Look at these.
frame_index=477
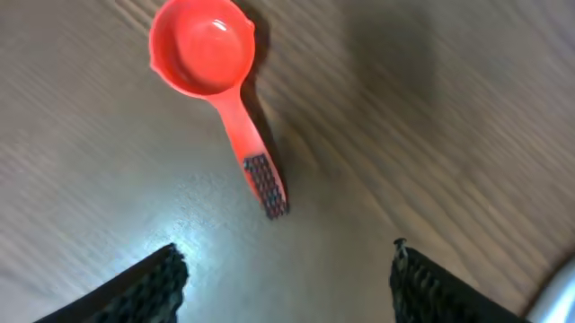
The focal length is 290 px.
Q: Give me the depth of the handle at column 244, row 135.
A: 19.5 cm.
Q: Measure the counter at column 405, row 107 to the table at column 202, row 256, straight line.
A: 18.9 cm.
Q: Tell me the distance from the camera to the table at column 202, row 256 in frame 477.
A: 21.0 cm.
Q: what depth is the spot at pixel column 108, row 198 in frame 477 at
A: 20.5 cm.
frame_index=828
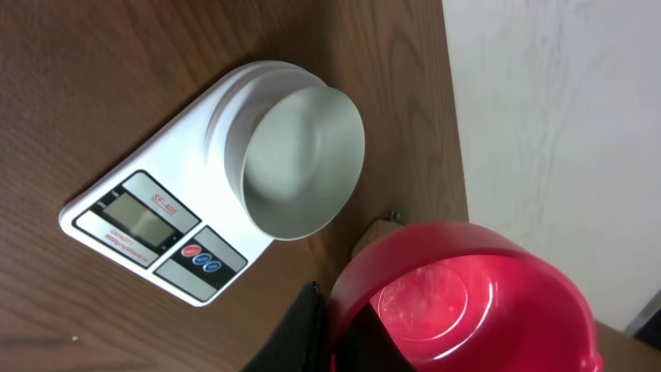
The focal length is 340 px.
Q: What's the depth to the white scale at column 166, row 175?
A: 23.9 cm.
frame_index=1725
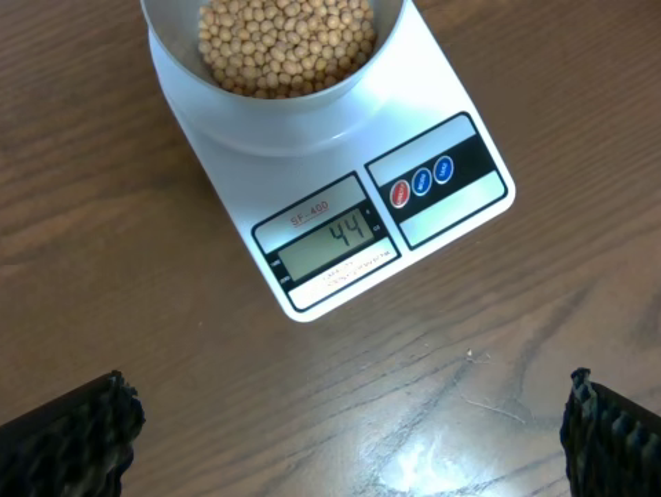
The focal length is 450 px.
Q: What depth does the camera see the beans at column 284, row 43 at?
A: 22.2 cm.
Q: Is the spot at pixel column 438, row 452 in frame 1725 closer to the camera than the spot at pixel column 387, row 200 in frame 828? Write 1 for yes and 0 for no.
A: 1
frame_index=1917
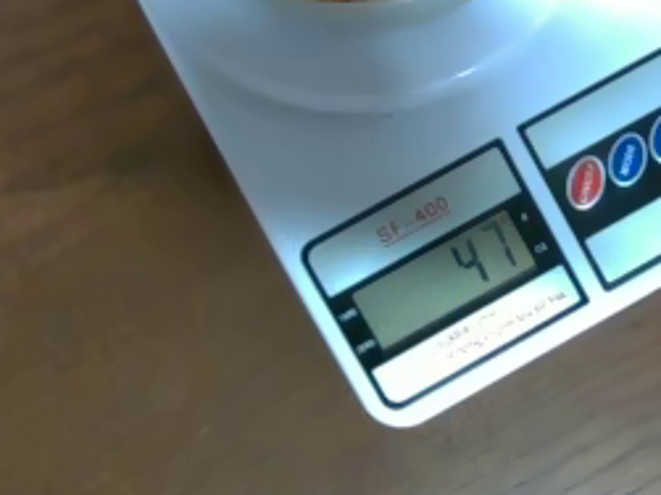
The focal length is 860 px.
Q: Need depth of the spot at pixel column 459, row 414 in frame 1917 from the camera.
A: 26.0 cm.
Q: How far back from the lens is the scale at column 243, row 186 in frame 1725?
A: 25.0 cm.
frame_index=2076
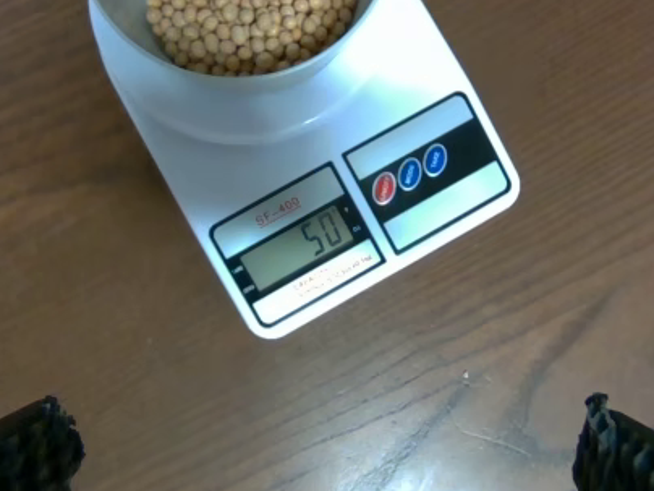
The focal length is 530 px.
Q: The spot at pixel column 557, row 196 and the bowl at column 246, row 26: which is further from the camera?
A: The spot at pixel column 557, row 196.
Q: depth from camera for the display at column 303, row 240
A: 25.0 cm.
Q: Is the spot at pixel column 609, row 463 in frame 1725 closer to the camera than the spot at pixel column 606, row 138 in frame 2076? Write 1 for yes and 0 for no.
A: 1
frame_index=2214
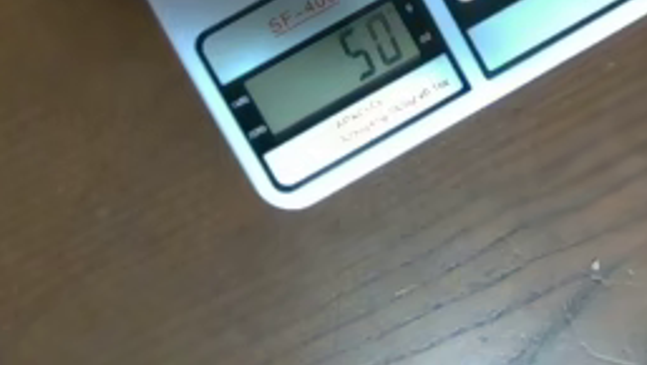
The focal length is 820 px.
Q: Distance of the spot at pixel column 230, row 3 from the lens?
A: 24.5 cm.
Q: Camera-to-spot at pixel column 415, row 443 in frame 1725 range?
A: 25.8 cm.
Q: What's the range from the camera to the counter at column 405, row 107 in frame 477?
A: 22.6 cm.
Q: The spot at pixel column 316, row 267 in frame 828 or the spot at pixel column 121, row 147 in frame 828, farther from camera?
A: The spot at pixel column 316, row 267 in frame 828.
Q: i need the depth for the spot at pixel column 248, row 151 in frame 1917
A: 25.8 cm.
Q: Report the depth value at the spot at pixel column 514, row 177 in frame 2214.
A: 26.4 cm.
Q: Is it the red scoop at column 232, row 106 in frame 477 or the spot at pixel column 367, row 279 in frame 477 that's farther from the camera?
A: The spot at pixel column 367, row 279 in frame 477.
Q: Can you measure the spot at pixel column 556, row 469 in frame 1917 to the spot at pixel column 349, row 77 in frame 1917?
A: 13.1 cm.
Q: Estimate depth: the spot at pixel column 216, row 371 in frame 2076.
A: 26.2 cm.
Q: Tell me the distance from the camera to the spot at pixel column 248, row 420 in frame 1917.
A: 27.1 cm.
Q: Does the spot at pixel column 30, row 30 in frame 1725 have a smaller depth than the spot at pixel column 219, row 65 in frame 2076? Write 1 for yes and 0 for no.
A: 0
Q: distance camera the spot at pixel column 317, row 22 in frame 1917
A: 22.1 cm.
